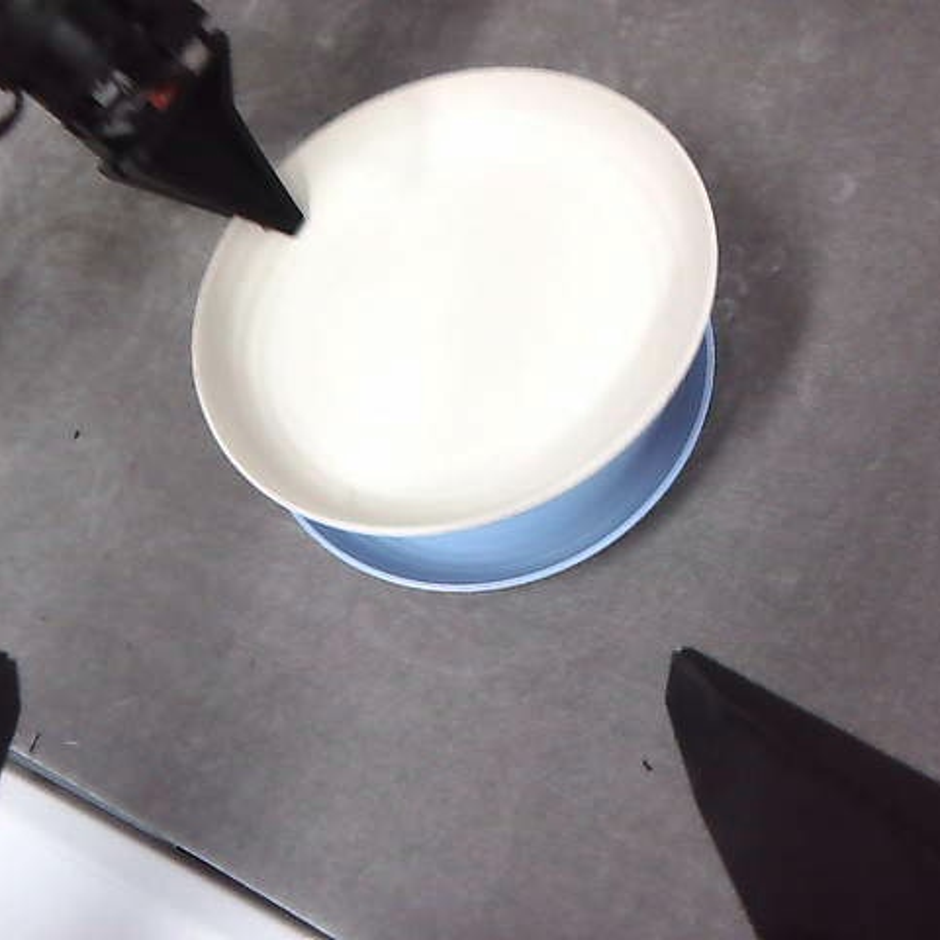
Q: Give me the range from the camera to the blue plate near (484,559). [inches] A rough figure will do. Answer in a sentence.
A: The estimated depth of the blue plate near (484,559) from the camera is 14 inches.
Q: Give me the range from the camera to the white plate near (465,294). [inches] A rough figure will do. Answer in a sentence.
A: The estimated depth of the white plate near (465,294) from the camera is 15 inches.
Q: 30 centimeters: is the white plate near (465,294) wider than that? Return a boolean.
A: false
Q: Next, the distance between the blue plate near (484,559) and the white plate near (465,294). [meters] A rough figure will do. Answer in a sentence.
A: The straight-line distance between the blue plate near (484,559) and the white plate near (465,294) is 0.11 meters.
